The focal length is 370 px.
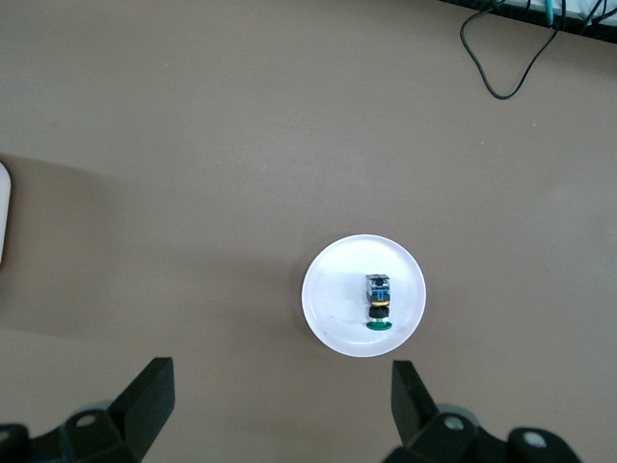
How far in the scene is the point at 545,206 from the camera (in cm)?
56.7

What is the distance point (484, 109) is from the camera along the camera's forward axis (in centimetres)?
55.6

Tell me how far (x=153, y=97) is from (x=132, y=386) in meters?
0.522

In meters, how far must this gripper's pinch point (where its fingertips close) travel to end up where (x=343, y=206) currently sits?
0.415

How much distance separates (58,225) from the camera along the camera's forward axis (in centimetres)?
55.8

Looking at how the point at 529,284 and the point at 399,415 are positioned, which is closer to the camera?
the point at 399,415

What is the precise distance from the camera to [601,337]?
58.1cm

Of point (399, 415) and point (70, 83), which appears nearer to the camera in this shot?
point (399, 415)

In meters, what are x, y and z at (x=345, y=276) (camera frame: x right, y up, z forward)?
(0.052, -0.065, 0.565)

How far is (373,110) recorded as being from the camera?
55.4cm

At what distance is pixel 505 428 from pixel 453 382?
116 mm

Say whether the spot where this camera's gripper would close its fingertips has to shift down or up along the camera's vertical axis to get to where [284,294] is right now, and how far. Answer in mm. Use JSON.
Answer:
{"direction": "down", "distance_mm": 34}

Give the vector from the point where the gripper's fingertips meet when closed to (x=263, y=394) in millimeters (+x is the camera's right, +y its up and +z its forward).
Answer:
(-63, -193, 416)

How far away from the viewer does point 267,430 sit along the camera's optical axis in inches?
22.95

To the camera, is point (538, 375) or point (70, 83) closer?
point (70, 83)

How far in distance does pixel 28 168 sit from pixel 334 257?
1.561 feet

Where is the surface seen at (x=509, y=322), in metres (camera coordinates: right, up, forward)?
(0.310, -0.140, 0.578)

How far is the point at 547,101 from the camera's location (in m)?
0.557

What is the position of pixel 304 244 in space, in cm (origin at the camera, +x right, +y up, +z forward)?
(-1.0, -1.7, 56.6)

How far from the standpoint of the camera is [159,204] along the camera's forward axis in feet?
1.832

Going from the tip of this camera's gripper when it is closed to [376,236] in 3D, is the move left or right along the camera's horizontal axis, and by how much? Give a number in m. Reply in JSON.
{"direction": "right", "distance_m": 0.107}

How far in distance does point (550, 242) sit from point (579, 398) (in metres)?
0.256

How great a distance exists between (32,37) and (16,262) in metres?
0.334

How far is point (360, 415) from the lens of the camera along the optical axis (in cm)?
58.3

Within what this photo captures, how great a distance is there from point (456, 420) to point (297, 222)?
46.8cm
